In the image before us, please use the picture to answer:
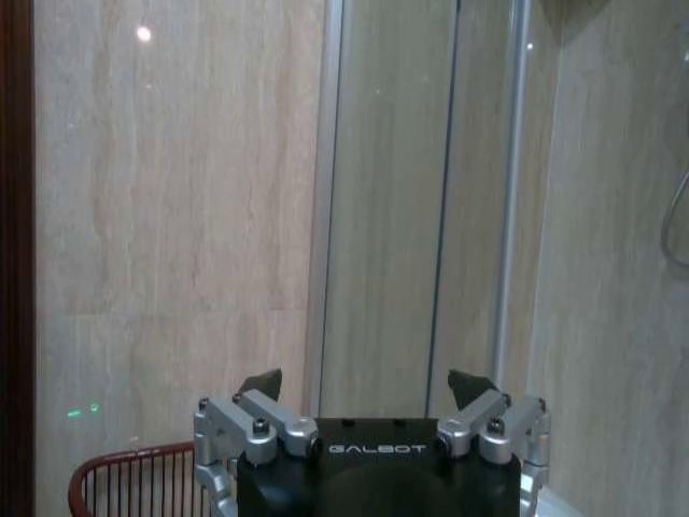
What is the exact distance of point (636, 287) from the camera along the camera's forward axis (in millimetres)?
955

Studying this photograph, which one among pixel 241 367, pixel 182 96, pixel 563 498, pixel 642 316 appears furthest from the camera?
pixel 563 498

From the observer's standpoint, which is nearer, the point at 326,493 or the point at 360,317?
the point at 326,493

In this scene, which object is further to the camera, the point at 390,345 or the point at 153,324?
the point at 153,324

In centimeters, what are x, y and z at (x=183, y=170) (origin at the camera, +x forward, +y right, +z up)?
(67.8, -32.1, 13.3)

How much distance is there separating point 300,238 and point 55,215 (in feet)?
1.451

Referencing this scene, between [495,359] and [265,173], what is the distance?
20.94 inches

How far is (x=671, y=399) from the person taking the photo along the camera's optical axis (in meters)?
0.885

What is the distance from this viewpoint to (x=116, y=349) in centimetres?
65.4

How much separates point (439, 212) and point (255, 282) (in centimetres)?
43.5

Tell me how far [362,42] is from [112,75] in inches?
18.12

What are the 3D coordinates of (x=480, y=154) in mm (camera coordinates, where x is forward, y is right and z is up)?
(454, 170, 105)

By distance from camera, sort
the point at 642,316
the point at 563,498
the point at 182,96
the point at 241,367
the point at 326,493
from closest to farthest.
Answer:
the point at 326,493 → the point at 182,96 → the point at 241,367 → the point at 642,316 → the point at 563,498

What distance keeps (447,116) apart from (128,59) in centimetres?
56.0

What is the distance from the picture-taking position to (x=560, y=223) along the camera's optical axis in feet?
3.743

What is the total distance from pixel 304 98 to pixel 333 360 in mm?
436

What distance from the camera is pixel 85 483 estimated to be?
624 millimetres

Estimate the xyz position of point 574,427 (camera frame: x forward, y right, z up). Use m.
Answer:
(1.070, 0.691, -0.379)

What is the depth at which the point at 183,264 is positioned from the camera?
0.693 metres

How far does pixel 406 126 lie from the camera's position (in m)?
0.561

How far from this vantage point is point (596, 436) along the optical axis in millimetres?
1018

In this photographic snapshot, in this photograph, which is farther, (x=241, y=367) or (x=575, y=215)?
(x=575, y=215)

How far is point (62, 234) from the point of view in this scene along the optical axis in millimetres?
602
